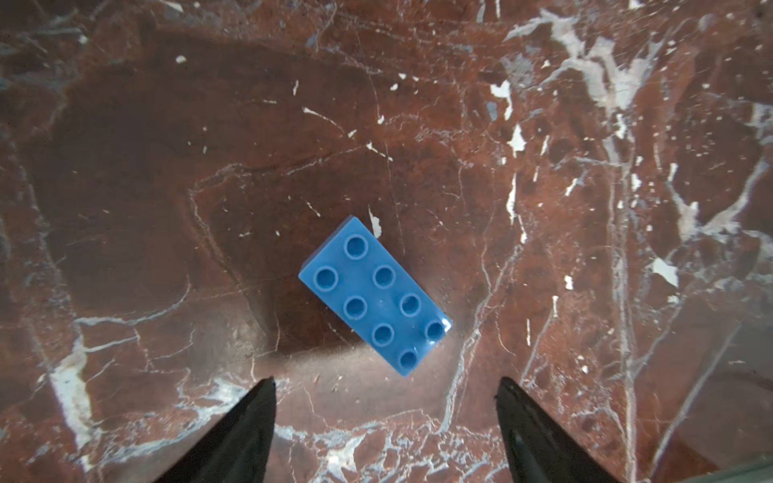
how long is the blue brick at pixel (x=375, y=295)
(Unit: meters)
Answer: 0.064 m
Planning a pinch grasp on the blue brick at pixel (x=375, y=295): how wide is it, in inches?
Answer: 1.2 in
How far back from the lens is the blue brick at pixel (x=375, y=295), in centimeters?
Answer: 11.2 cm
